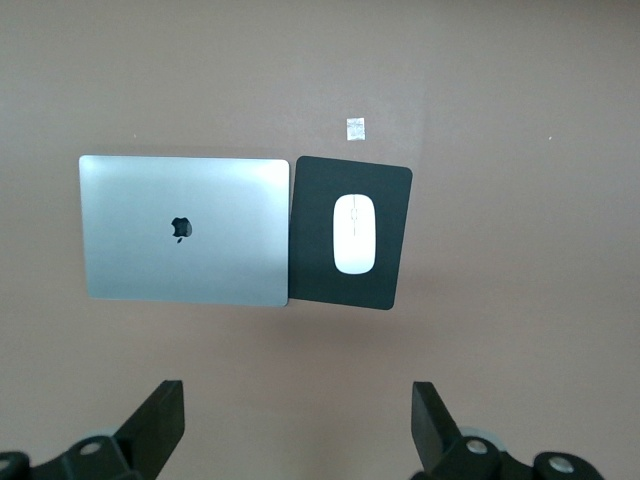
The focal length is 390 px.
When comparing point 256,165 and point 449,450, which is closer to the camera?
point 449,450

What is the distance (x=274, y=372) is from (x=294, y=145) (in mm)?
339

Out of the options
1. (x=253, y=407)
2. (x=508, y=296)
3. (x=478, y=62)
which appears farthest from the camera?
(x=253, y=407)

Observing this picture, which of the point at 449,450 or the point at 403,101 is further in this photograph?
the point at 403,101

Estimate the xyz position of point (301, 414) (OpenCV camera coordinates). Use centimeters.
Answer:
(-3.4, 26.5, 60.0)

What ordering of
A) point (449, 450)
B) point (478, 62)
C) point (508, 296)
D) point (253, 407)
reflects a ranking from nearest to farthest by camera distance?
1. point (449, 450)
2. point (478, 62)
3. point (508, 296)
4. point (253, 407)

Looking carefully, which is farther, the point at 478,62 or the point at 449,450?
the point at 478,62

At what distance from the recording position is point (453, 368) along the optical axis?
576mm

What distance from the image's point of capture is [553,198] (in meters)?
0.531

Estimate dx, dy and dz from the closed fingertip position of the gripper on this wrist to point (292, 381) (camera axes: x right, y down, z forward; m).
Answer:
(-0.037, 0.148, 0.429)

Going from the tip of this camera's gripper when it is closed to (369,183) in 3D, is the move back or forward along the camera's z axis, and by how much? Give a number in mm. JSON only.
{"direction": "forward", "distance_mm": 376}

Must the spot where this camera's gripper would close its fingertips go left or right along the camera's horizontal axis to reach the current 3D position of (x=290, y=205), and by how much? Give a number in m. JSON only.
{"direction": "left", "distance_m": 0.036}

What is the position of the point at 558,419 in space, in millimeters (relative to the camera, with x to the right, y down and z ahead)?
(355, 265, 580)

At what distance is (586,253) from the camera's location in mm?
540

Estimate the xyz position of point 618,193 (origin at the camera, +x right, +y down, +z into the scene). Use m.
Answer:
(0.404, -0.070, 0.525)

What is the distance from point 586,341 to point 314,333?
1.304ft

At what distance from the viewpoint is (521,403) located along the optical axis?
0.579m

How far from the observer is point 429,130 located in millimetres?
525

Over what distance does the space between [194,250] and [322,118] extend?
0.262 m

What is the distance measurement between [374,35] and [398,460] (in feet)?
2.052

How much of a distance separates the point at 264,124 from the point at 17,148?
0.365m

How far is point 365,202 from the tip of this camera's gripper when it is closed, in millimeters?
405

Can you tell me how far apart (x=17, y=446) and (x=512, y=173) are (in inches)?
34.72

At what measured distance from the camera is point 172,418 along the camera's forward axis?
5.51 inches

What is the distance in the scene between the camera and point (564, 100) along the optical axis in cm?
51.0

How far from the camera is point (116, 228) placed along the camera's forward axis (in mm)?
563

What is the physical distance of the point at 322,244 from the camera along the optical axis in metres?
0.557
